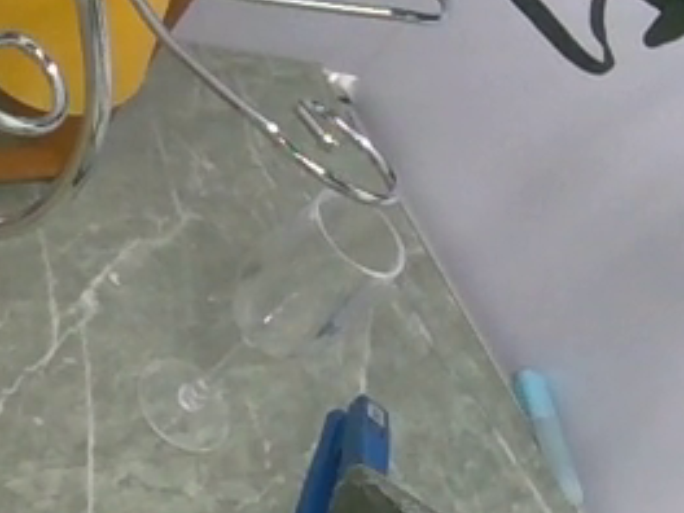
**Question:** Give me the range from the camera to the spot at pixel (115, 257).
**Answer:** 743mm, roughly.

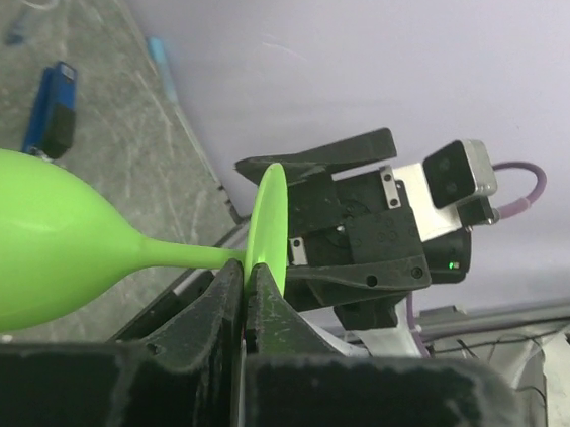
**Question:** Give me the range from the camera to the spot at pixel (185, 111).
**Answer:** 789mm, roughly.

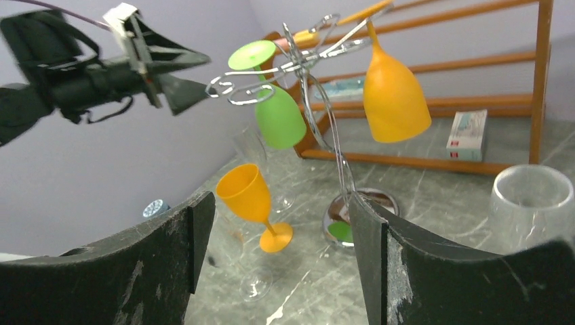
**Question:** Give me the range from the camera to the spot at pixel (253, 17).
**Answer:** 930mm, roughly.

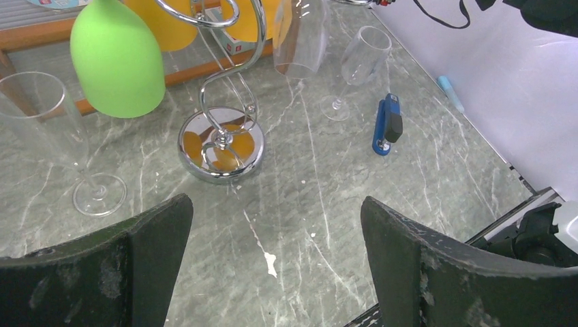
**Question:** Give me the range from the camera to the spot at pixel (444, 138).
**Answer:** 659mm, roughly.

